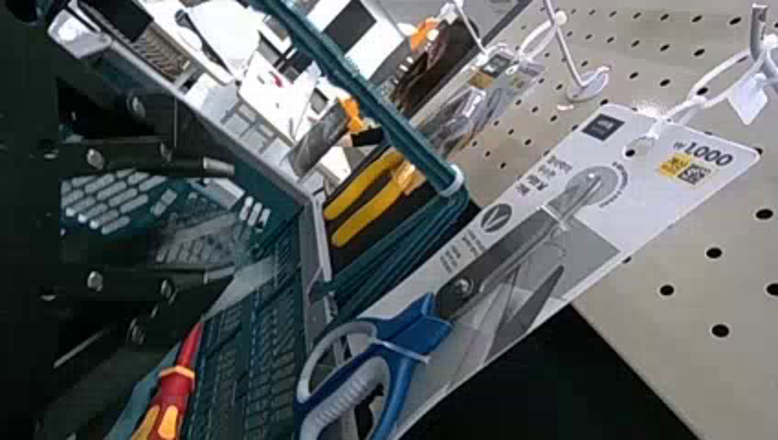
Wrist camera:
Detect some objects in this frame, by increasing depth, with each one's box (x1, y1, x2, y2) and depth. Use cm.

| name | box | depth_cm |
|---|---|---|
| blue-handled scissors | [295, 176, 602, 440] | 18.8 |
| red and yellow screwdriver | [132, 323, 202, 440] | 27.1 |
| yellow-handled pliers | [325, 150, 404, 248] | 33.7 |
| white metal pegboard hook | [543, 0, 609, 103] | 33.9 |

